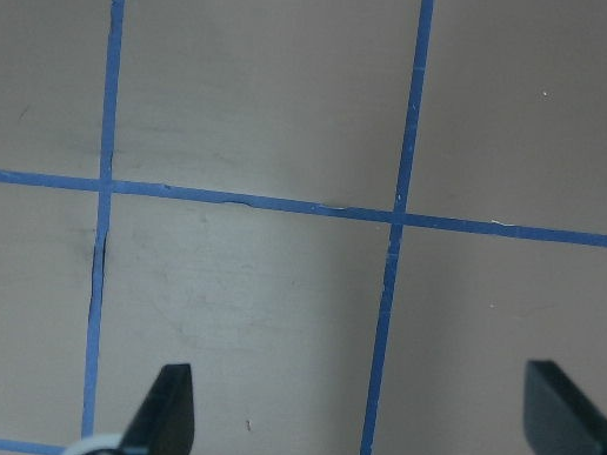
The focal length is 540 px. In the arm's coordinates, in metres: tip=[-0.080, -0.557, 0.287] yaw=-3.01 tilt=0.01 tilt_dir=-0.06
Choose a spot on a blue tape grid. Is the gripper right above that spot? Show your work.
Blue tape grid: at (106, 186)
Going straight down, the gripper lands at: (331, 213)
Gap right in the image ≈ -0.184 m
Gap up in the image ≈ 0.023 m
Image right, in the arm's axes = (cos(yaw), sin(yaw)) = (cos(-3.01), sin(-3.01)) = (-0.991, -0.131)
Image up, in the arm's axes = (-sin(yaw), cos(yaw)) = (0.131, -0.991)
Move = gap right × image right + gap up × image up = -0.184 × (-0.991, -0.131) + 0.023 × (0.131, -0.991) = (0.185, 0.001) m
Goal = tip + move = (-0.080, -0.557) + (0.185, 0.001) = (0.105, -0.556) m
Length of the move = √(0.185² + 0.001²) = 0.185 m
Lined up (within 0.02 m)? 0.185 ≥ 0.02, so no
